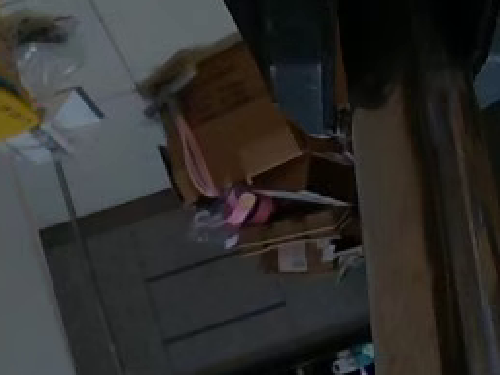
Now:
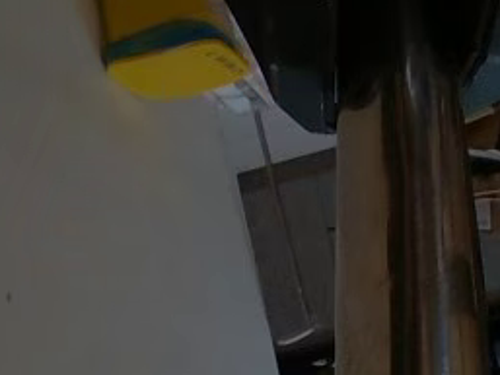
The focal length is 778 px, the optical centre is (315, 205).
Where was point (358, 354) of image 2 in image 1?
on the gripper
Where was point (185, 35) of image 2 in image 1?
out of view
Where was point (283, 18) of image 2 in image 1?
on the gripper
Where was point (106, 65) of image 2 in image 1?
out of view
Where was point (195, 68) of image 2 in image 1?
out of view
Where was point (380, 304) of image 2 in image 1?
on the gripper
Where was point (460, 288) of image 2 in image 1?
on the gripper
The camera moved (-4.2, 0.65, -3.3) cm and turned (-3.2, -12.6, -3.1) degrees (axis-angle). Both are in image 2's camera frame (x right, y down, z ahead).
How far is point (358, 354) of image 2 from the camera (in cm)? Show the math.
Match in image 1: it moves with the camera, so can't triangulate
Estimated depth: about 7.9 cm
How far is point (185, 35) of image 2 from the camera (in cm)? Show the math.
Match in image 1: out of view, so can't triangulate
Estimated depth: about 121.8 cm
